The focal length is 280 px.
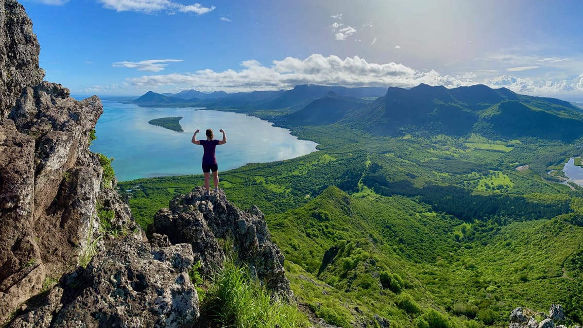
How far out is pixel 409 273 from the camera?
53.0 m

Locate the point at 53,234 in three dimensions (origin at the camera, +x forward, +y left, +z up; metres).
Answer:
(6.16, 5.18, -1.53)

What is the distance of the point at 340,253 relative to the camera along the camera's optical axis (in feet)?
160

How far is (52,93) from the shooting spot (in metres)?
8.39

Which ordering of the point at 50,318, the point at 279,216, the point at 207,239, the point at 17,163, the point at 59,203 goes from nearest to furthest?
1. the point at 50,318
2. the point at 17,163
3. the point at 59,203
4. the point at 207,239
5. the point at 279,216

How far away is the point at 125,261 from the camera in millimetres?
5691

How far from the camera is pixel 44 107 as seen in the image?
766 cm

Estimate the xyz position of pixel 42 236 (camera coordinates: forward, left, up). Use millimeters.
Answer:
(5973, 5246, -1530)

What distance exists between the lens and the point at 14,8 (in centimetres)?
887

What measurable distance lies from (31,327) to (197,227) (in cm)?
531

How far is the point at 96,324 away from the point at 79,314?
0.31 metres

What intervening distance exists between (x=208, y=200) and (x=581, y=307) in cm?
6493

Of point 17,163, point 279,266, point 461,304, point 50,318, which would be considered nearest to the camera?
point 50,318

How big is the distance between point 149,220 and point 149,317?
79.9 metres

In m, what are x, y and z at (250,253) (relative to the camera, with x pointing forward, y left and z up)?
(12.23, 1.77, -3.84)

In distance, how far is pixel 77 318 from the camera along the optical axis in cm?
469

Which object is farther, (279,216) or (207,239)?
(279,216)

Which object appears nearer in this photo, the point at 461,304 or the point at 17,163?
the point at 17,163

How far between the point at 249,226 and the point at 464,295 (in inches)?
2236

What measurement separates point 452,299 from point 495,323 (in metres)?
10.5

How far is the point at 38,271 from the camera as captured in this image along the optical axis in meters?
5.43

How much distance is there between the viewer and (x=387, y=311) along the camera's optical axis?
1214 inches
